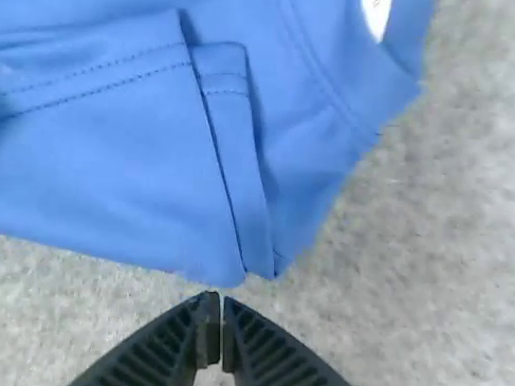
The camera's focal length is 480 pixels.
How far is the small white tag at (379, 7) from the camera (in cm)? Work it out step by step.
True size: about 1.0 cm
Endpoints: (361, 6), (391, 8)
Apparent size = sqrt((391 - 361)^2 + (8 - 6)^2) = 30 px
Distance from the camera = focal length * true size / apparent size = 480 * 1.0 / 30 = 16.0 cm
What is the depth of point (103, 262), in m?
0.173
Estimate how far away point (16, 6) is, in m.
0.140
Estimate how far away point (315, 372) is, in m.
0.100
